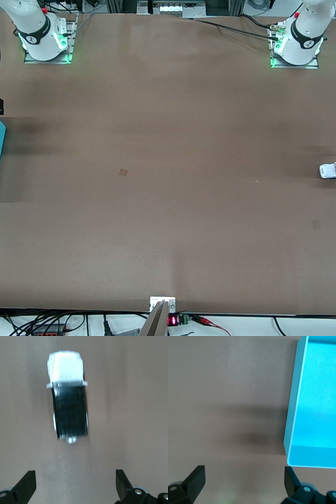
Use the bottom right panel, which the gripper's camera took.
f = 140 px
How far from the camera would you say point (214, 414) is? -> ~40.8 cm
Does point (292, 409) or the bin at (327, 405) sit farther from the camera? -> the bin at (327, 405)
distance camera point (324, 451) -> ~40.1 cm
